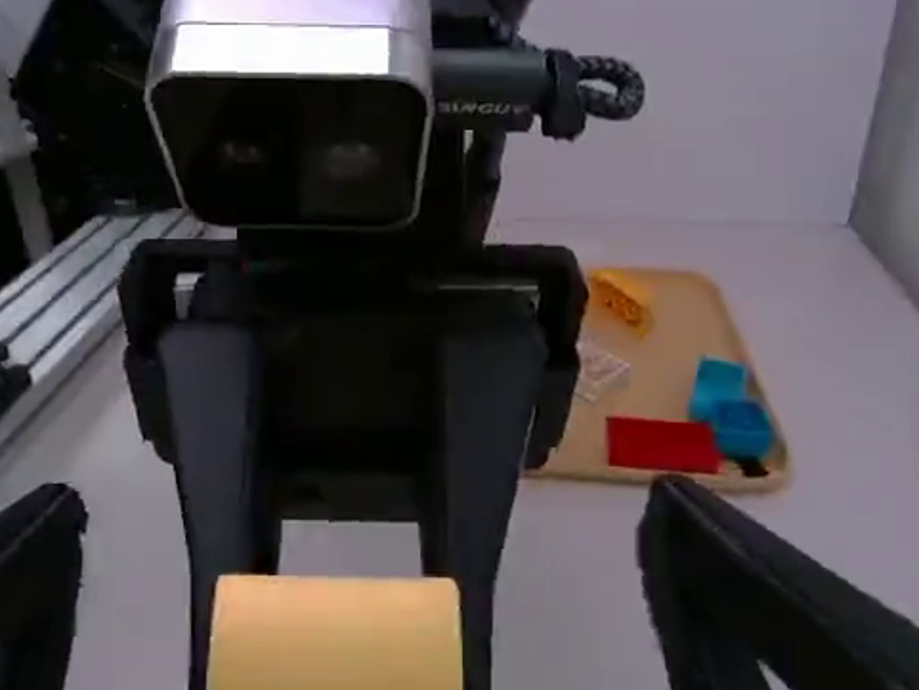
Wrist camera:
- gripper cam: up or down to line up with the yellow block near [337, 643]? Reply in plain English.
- Aiming the end effector at the yellow block near [337, 643] requires, in the camera image, a move down.
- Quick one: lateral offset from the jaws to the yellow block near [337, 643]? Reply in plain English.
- In the left-right direction, the yellow block near [337, 643] is displaced from the claw by 0.4 centimeters left.
